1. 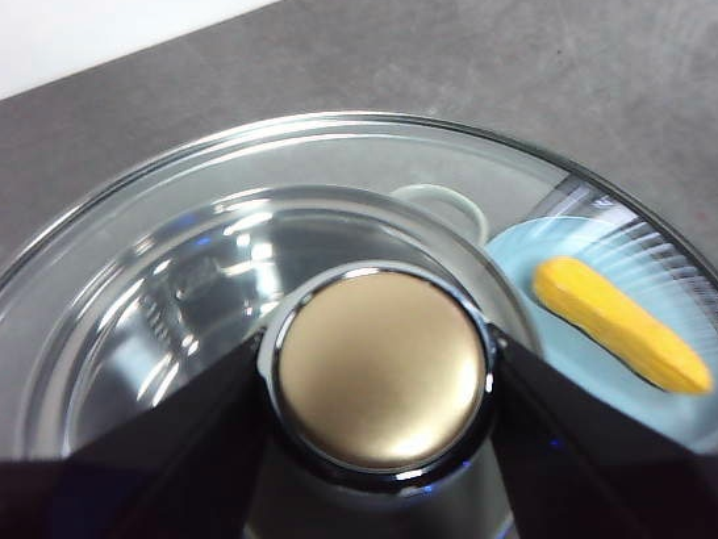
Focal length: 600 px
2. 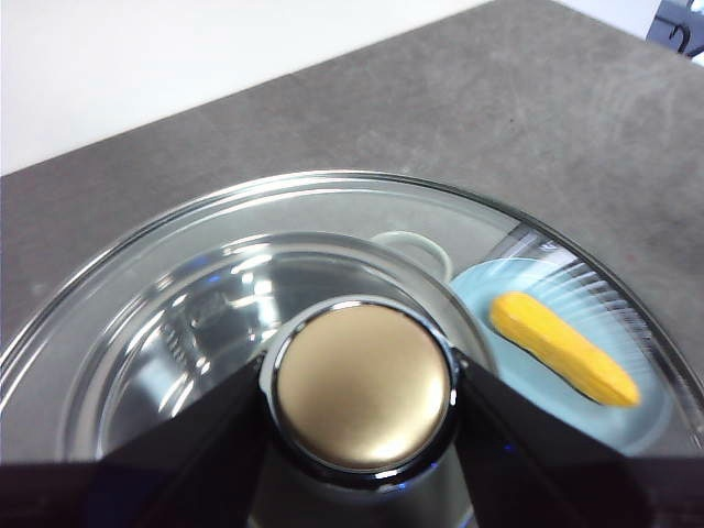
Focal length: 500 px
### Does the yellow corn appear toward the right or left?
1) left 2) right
2) right

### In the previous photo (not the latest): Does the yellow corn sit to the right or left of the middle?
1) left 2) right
2) right

